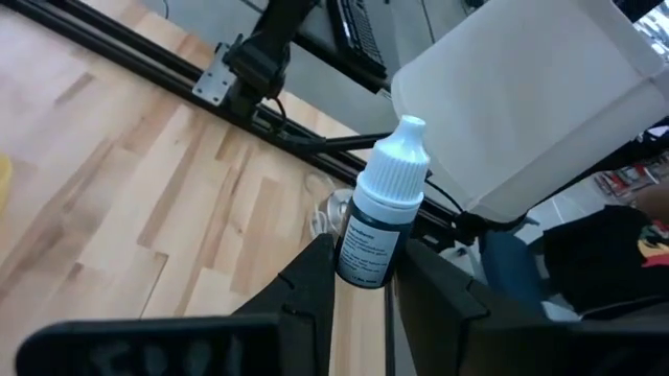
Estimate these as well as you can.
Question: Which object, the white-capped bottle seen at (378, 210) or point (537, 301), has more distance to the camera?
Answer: point (537, 301)

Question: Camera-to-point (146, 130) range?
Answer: 0.516 metres

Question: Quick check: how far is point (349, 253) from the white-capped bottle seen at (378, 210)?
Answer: 0.017 metres

